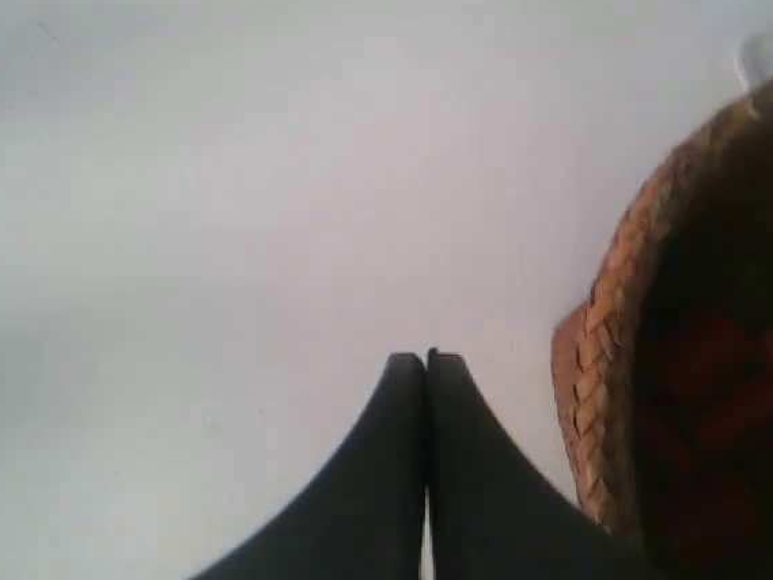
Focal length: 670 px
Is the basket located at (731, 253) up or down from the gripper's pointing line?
Down
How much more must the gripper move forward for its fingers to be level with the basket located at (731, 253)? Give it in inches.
10.4in
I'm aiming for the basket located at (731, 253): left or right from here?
Right
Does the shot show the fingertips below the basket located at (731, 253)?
Yes
